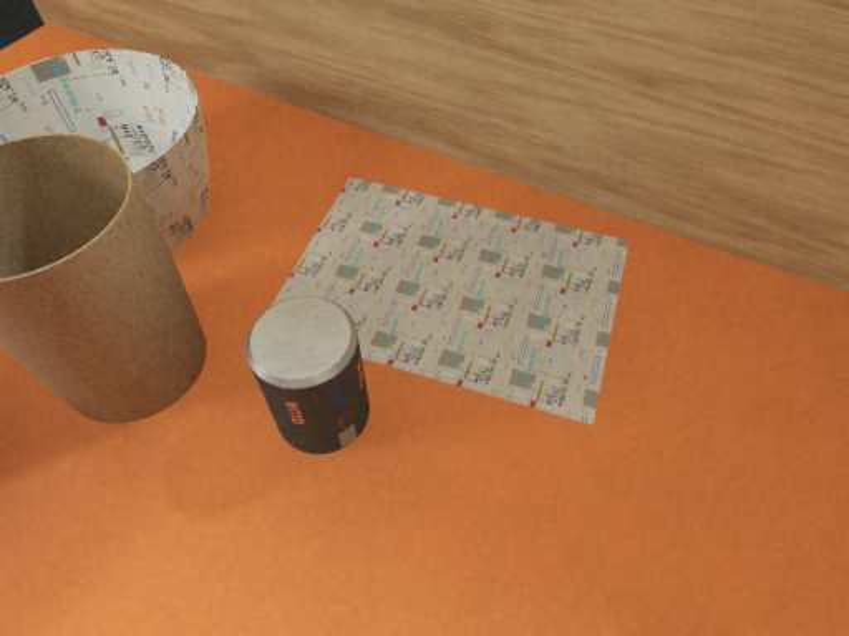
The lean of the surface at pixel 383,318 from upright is 90°.
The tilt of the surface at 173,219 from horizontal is 77°.
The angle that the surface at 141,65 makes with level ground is 85°.
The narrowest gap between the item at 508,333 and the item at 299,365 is 0.022 meters.
